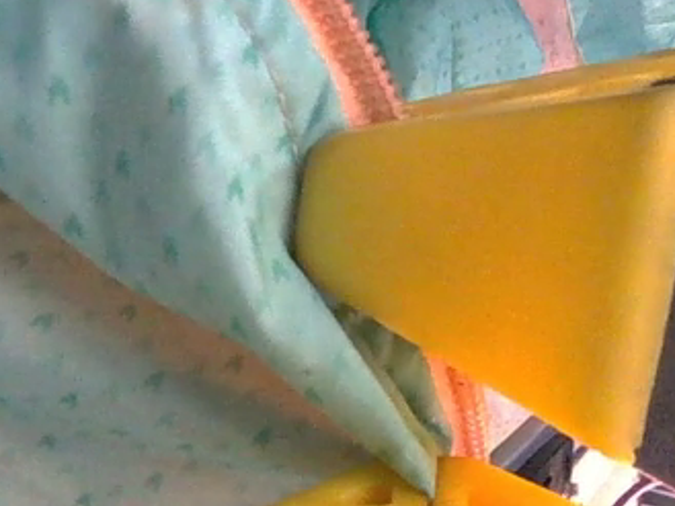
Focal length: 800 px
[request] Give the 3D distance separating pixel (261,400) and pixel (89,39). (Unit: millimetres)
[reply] 40 mm
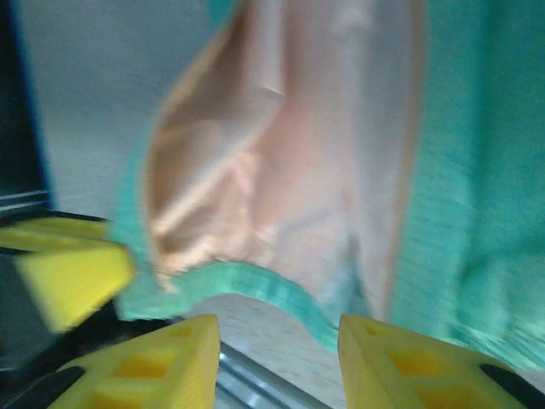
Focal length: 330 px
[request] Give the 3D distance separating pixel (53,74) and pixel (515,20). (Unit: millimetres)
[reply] 522 mm
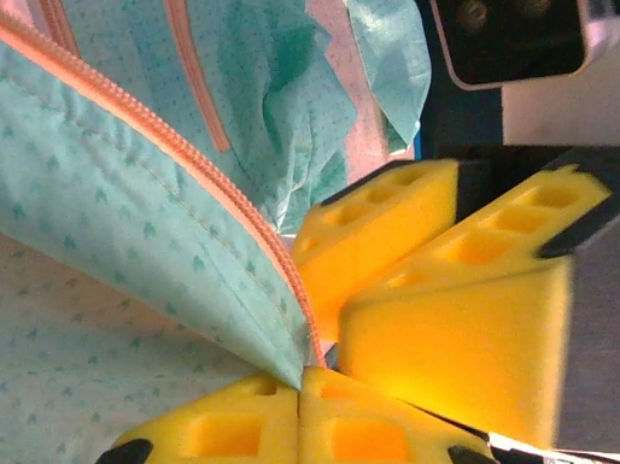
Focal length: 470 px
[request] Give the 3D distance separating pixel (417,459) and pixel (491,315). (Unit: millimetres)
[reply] 28 mm
